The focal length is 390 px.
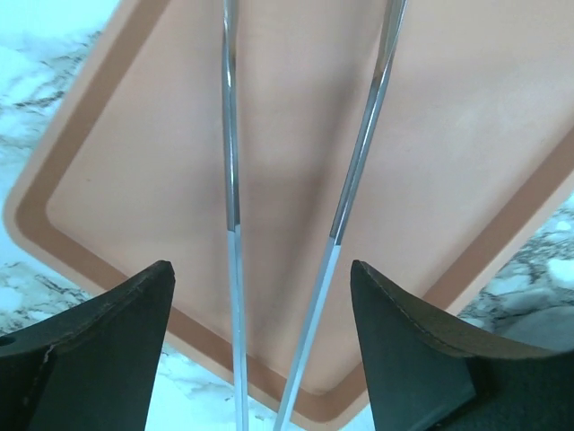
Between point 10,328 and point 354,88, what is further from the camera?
point 10,328

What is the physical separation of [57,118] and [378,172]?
16.8 centimetres

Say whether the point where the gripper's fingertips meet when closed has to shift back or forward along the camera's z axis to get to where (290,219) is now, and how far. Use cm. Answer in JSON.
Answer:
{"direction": "forward", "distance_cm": 7.3}

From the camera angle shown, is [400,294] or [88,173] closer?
[400,294]

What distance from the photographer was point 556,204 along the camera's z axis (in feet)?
0.641

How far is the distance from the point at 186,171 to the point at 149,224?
0.038 metres

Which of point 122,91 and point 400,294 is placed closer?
point 400,294

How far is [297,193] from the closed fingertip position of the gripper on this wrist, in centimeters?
7.9

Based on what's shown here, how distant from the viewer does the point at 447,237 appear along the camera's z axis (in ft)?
0.722

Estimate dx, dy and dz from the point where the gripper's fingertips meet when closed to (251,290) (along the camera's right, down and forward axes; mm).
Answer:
(-11, 24, 82)

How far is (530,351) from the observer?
6.5 cm

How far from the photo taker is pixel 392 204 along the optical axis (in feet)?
0.716

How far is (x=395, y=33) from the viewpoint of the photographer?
0.201 m

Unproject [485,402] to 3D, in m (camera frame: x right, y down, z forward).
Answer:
(0.029, 0.027, 0.056)

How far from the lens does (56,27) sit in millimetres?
218

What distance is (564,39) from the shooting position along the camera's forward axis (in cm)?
20.0

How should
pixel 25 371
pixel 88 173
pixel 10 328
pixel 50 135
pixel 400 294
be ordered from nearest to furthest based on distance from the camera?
1. pixel 25 371
2. pixel 400 294
3. pixel 50 135
4. pixel 88 173
5. pixel 10 328

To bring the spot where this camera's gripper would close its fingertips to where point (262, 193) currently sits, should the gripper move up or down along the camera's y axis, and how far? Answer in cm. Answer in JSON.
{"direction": "up", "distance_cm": 3.3}

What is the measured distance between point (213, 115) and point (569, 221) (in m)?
0.218

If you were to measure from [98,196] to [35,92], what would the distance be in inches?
2.90

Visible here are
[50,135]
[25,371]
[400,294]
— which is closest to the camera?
[25,371]

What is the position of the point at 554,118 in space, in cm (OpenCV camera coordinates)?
(14.2, -5.2, 20.7)

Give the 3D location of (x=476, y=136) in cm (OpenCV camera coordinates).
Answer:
(10.2, -4.3, 21.0)

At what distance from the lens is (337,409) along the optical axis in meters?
0.224

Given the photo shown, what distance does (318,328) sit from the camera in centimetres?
23.3

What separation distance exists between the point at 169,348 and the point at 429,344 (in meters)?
0.220

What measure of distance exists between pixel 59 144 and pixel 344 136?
15.0 centimetres
